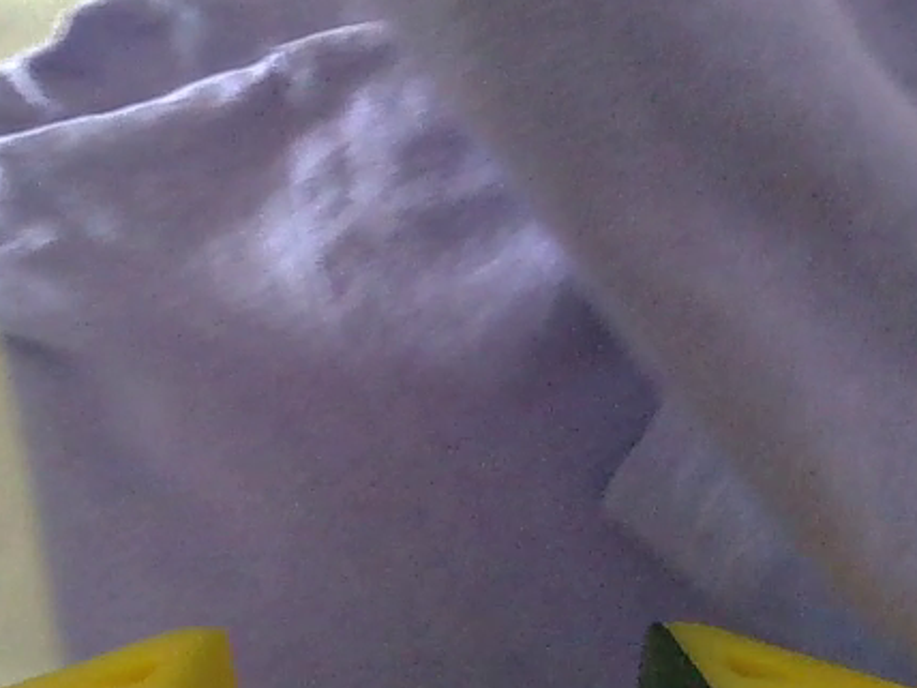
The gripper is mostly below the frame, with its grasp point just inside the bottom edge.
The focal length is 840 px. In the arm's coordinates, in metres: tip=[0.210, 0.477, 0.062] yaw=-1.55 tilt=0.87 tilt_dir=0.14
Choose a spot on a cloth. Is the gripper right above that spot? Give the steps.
Cloth: at (333, 406)
Going straight down, the gripper lands at: (475, 682)
Offset right in the picture ≈ -0.024 m
Offset up in the picture ≈ 0.047 m
Picture right, in the arm's axes = (cos(yaw), sin(yaw)) = (cos(-1.55), sin(-1.55)) = (0.021, -1.000)
Picture up, in the arm's axes = (-sin(yaw), cos(yaw)) = (1.000, 0.021)
Move = offset right × picture right + offset up × picture up = -0.024 × (0.021, -1.000) + 0.047 × (1.000, 0.021) = (0.046, 0.025) m
New position = tip + move = (0.210, 0.477) + (0.046, 0.025) = (0.256, 0.502) m
Length of the move = √(0.046² + 0.025²) = 0.052 m
Lined up (within 0.02 m)? 0.052 ≥ 0.02, so no
